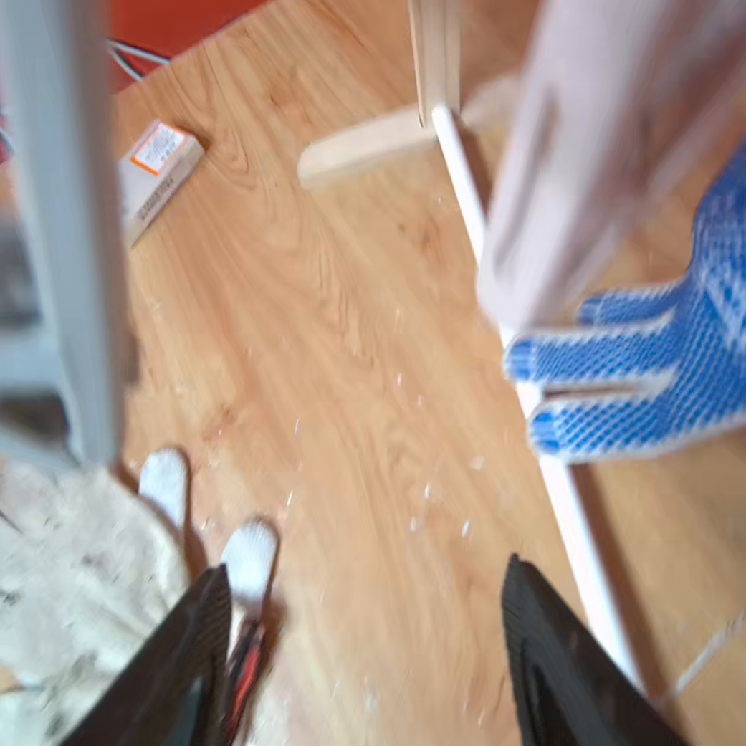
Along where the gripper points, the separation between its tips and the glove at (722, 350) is 8.6 cm.
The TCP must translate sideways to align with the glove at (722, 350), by 12.5 cm right.
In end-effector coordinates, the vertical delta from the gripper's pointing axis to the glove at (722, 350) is 0.2 cm up.
